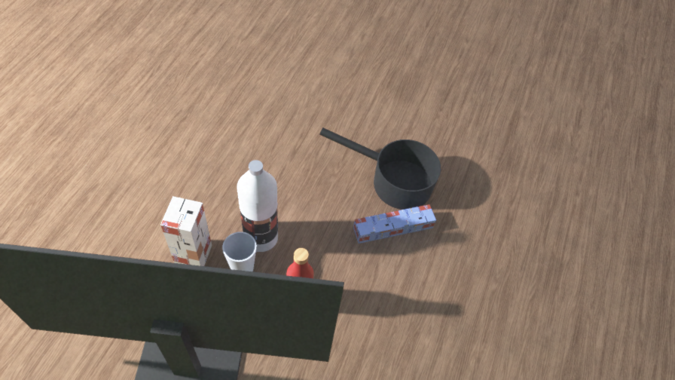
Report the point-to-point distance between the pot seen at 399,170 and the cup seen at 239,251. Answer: 0.51m
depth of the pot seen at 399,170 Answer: 1.63m
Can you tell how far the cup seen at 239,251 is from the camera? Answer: 1.42m
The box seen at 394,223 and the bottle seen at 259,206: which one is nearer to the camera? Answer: The bottle
